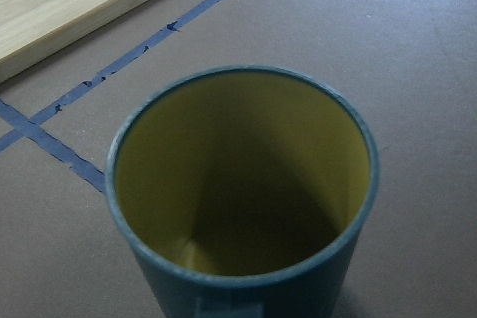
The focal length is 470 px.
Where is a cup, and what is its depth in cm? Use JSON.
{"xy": [241, 175], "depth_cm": 20.5}
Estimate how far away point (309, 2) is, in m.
0.372
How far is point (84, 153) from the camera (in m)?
0.267
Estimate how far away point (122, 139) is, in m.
0.150
